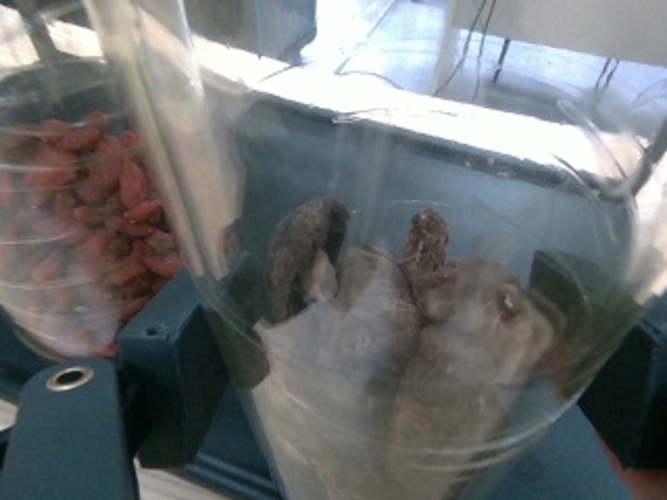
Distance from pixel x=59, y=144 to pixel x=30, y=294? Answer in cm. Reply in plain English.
A string stretched from pixel x=30, y=294 to pixel x=59, y=144 would measure 4.4 centimeters.
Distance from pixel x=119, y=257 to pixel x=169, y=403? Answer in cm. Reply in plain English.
A string stretched from pixel x=169, y=403 to pixel x=119, y=257 would measure 7.8 centimeters.
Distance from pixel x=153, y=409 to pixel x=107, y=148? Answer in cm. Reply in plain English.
A string stretched from pixel x=107, y=148 to pixel x=153, y=409 would measure 9.8 centimeters.
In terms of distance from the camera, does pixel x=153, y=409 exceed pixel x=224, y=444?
no
